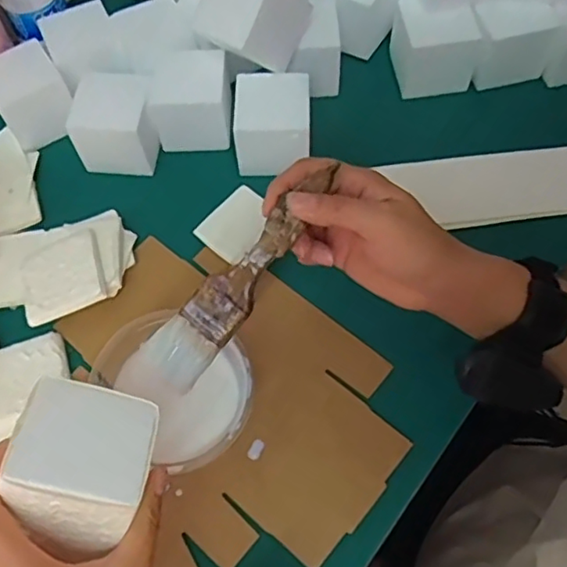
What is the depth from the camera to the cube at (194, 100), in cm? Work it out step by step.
Edges: (189, 50), (189, 152)
Actual size parallel to the image plane ≈ 9.6 cm
Size in pixels = 152 - 50 = 102 px
Focal length ≈ 610 px
Distance from the camera = focal length * actual size / size in pixels = 610 * 9.6 / 102 = 57.4 cm
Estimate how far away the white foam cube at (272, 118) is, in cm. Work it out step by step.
Edges: (271, 73), (271, 176)
Actual size parallel to the image plane ≈ 9.4 cm
Size in pixels = 176 - 73 = 103 px
Distance from the camera = focal length * actual size / size in pixels = 610 * 9.4 / 103 = 55.7 cm
